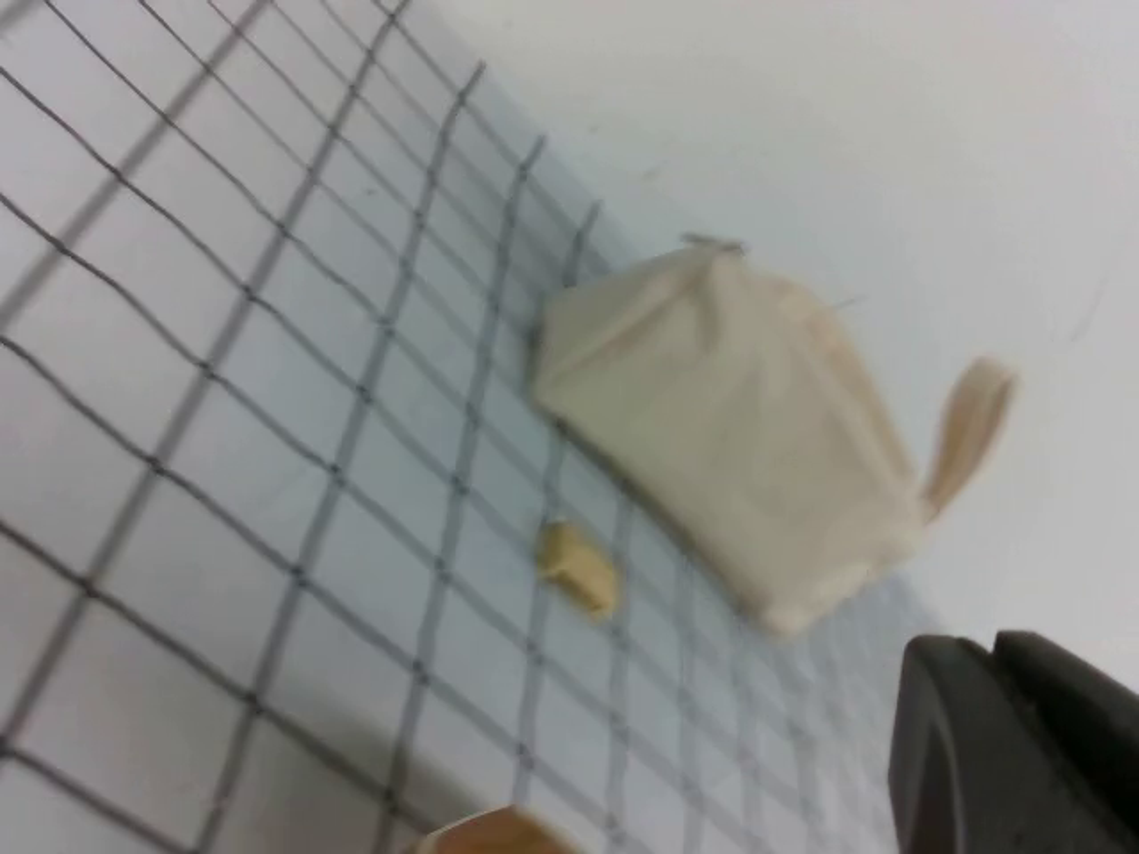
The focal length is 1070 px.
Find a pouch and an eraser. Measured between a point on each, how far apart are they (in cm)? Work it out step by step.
Pouch: at (730, 429), depth ≈ 45.7 cm
Eraser: at (579, 570), depth ≈ 41.2 cm
Difference across the image ≈ 8.5 cm
Depth difference = 45.7 - 41.2 = 4.5 cm
Total distance = sqrt(difference across the image^2 + depth difference^2) = sqrt(8.5^2 + 4.5^2) = 9.6 cm
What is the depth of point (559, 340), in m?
0.464
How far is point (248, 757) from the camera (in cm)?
25.7
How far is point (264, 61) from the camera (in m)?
0.407
